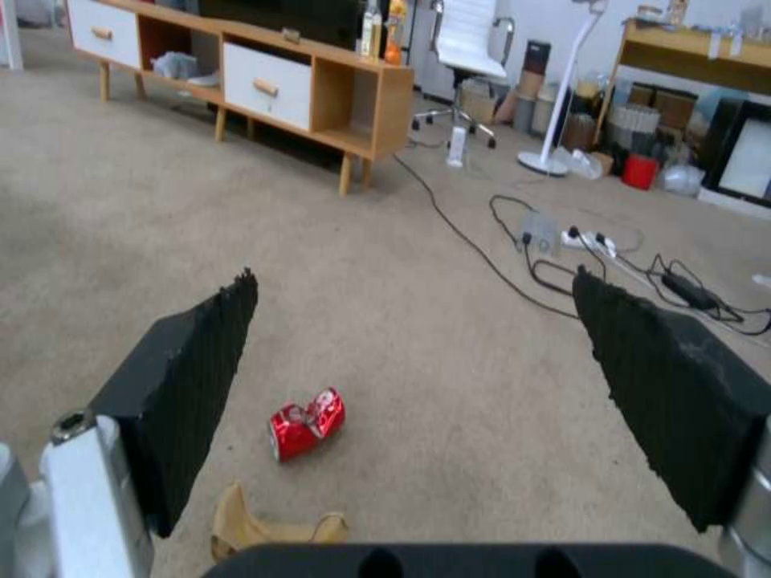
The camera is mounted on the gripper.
[request] How far into the scene is the crushed red soda can at (298, 430), counting from the camera? A rough figure will do. Answer in a sentence.
[reply] That's 24 in.
[request] Compute the real length of the crushed red soda can at (298, 430). A rough figure will do. Answer in a sentence.
[reply] I'd say 5 in.
